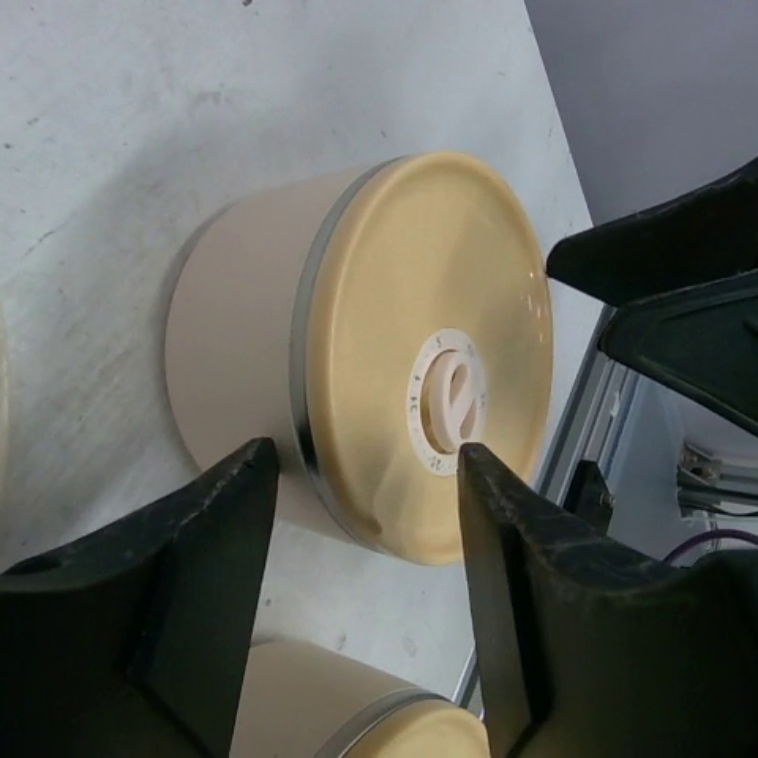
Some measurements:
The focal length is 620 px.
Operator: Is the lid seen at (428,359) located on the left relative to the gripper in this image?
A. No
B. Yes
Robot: A
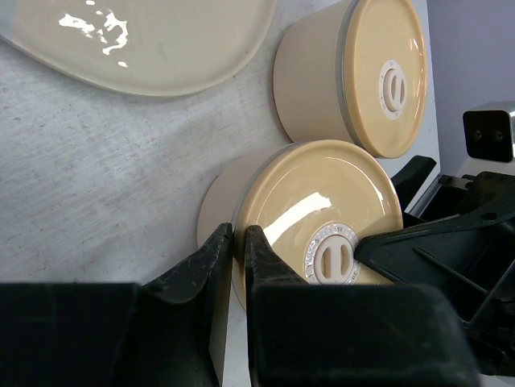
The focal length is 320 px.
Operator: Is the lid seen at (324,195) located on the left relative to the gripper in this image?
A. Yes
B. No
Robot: B
